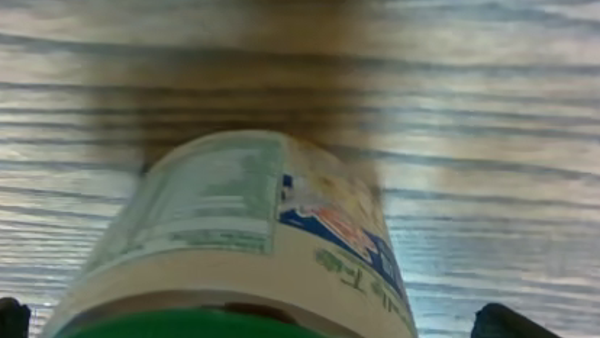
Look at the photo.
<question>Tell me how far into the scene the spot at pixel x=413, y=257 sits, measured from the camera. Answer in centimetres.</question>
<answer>about 13 centimetres</answer>
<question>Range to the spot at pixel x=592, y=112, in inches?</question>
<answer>about 4 inches</answer>
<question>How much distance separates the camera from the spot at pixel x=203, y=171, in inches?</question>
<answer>about 4 inches</answer>
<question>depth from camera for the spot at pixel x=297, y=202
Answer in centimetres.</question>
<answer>about 8 centimetres</answer>
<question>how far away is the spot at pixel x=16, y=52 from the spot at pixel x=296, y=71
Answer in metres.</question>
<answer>about 0.07 metres</answer>
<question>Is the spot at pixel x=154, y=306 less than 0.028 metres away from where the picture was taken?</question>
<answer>no</answer>
